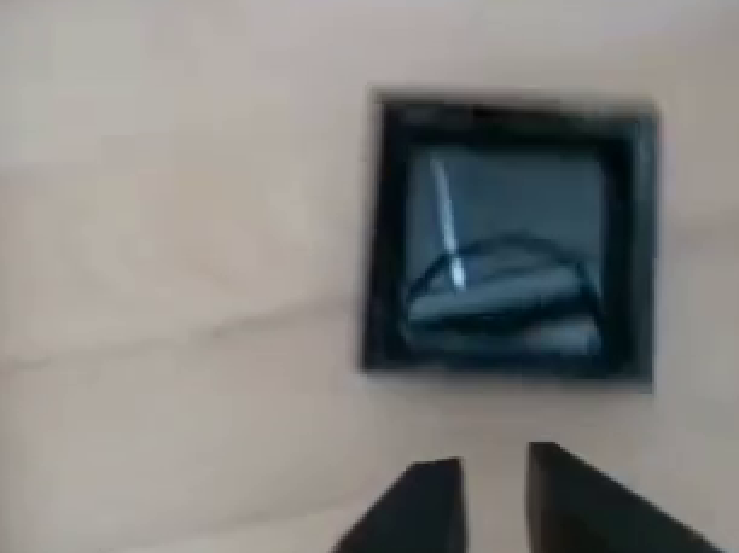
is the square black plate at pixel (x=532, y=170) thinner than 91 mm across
yes
